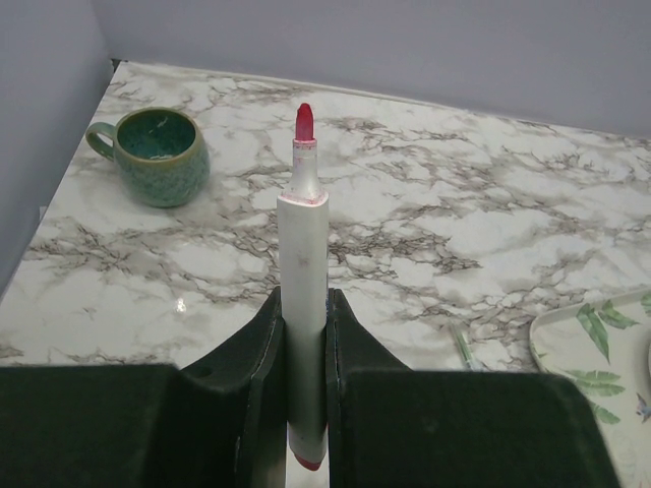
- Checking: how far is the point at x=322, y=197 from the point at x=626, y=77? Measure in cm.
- about 81.7 centimetres
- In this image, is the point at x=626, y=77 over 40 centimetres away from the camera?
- yes
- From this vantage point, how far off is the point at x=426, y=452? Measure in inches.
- about 1.1 inches
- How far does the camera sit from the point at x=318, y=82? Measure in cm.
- about 69.5 centimetres
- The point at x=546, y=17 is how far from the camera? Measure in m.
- about 0.593 metres
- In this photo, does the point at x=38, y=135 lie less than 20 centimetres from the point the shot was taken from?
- no
